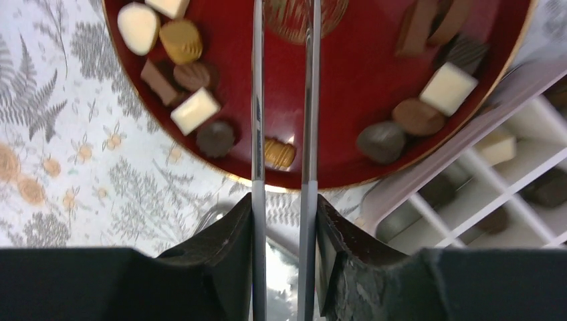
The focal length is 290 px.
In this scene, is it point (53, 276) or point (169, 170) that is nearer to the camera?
point (53, 276)

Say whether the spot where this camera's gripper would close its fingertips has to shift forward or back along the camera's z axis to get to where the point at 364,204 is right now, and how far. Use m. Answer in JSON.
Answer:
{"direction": "forward", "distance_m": 0.091}

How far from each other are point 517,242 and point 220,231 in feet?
0.727

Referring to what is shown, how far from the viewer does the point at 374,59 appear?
222 mm

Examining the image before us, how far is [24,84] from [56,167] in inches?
3.23

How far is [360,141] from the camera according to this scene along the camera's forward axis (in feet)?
0.720

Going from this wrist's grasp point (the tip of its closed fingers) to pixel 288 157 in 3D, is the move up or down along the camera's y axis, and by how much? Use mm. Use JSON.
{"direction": "up", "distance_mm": 23}

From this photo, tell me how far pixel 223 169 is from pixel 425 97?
16.3 cm

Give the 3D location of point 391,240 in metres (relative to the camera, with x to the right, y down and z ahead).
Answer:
(0.091, 0.067, 0.250)

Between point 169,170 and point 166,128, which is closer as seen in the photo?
point 166,128

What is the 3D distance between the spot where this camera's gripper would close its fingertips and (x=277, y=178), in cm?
9.0

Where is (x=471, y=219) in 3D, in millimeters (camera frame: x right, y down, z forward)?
(124, 37, 192)

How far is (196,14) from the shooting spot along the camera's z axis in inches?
9.09

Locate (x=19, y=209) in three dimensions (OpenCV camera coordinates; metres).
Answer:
(-0.283, 0.049, 0.303)

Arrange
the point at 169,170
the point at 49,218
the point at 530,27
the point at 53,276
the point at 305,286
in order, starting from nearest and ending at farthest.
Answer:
the point at 53,276
the point at 305,286
the point at 530,27
the point at 169,170
the point at 49,218

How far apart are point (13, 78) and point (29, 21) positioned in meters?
0.057

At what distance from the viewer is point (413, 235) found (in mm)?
231

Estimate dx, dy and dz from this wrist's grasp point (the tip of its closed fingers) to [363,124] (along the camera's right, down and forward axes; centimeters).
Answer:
(6.3, -5.0, 8.4)

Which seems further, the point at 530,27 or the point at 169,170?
the point at 169,170

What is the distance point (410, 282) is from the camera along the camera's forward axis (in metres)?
0.037

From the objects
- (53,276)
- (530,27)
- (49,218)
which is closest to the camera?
(53,276)

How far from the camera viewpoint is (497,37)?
0.196m

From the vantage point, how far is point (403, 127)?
0.214 meters

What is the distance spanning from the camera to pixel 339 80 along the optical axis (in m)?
0.229

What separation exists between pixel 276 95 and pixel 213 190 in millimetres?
105

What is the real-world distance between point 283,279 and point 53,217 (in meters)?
0.249

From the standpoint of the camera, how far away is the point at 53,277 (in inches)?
1.27
